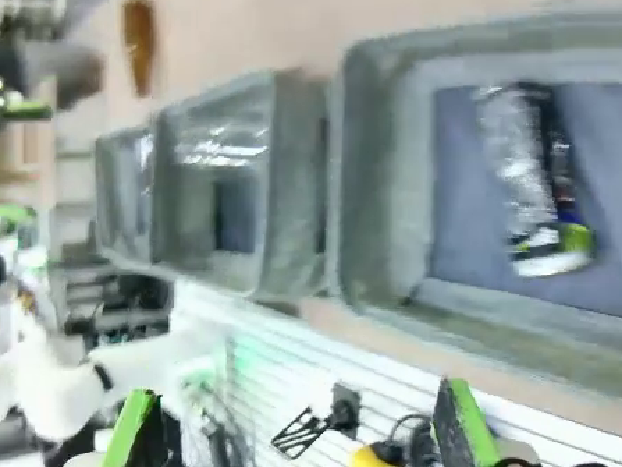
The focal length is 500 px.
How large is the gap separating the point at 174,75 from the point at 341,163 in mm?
503

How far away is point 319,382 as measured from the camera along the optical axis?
77.3cm

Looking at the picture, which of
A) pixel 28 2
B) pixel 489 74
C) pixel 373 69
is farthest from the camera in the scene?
pixel 28 2

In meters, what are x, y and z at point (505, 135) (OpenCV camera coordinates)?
(0.134, -0.068, 0.328)

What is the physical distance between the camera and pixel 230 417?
3.171ft

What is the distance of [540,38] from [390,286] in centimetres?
24.2

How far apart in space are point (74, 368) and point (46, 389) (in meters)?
0.070

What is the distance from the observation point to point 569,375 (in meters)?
0.272

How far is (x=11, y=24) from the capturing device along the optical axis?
4.050 meters

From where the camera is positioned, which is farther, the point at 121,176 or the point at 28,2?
the point at 28,2

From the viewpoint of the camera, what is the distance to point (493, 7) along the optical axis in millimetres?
368

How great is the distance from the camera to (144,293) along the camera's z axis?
2.857 metres

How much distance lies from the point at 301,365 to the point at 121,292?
2234 mm

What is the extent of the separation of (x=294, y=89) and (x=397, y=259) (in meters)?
0.181

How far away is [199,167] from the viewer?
694mm

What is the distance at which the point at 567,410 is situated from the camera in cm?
34.0

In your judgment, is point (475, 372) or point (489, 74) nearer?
point (489, 74)

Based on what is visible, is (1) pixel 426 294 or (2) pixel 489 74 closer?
(2) pixel 489 74

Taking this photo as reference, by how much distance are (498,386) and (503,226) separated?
13.3 centimetres

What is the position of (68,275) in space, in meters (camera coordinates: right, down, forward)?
(-1.179, 0.194, 2.265)

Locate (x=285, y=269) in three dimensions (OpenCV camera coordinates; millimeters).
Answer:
(-23, 33, 456)

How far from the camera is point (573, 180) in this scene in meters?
0.327

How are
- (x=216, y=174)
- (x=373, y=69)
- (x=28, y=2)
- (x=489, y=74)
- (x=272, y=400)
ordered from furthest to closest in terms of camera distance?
(x=28, y=2)
(x=272, y=400)
(x=216, y=174)
(x=373, y=69)
(x=489, y=74)
